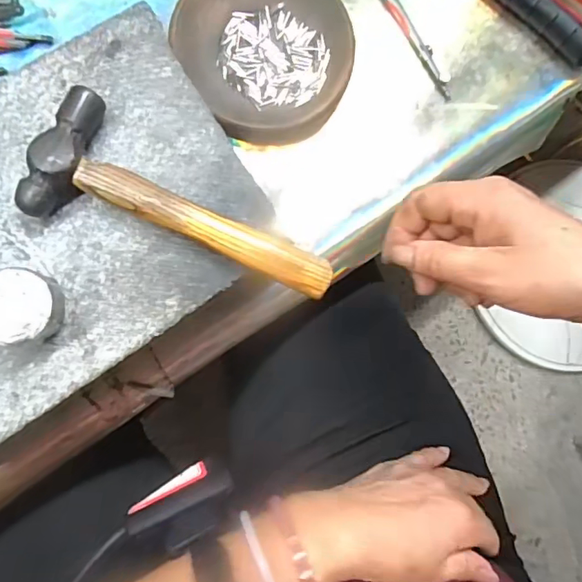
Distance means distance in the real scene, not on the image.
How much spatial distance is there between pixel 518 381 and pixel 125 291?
823mm

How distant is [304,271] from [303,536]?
0.158m

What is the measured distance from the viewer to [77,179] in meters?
0.235

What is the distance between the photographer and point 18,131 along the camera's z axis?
0.246 metres

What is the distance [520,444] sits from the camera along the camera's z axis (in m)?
0.899

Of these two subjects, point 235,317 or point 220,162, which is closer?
point 220,162

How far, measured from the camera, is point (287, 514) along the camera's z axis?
309mm

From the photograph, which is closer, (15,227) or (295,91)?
(15,227)

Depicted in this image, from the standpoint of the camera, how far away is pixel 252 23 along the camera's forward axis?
0.326 metres

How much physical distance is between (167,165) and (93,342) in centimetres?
9.6

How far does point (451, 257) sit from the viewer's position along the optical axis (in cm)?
27.8

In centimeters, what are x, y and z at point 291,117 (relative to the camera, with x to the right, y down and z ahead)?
(0.0, -11.0, 32.2)

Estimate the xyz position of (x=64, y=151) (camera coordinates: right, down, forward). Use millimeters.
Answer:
(-105, -65, 231)

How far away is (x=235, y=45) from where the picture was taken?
32.3 centimetres

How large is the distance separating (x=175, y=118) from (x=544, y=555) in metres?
0.962

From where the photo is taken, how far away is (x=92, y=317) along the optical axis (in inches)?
9.65

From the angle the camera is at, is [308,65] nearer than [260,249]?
No

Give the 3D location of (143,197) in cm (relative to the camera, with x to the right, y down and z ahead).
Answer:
(-7.0, -4.5, 23.9)

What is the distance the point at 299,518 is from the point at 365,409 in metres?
0.340

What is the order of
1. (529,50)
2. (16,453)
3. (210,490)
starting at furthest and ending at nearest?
(529,50)
(210,490)
(16,453)

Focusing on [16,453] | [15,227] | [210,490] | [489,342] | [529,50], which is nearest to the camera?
[15,227]

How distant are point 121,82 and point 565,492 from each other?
958 millimetres

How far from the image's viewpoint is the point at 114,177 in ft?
0.778
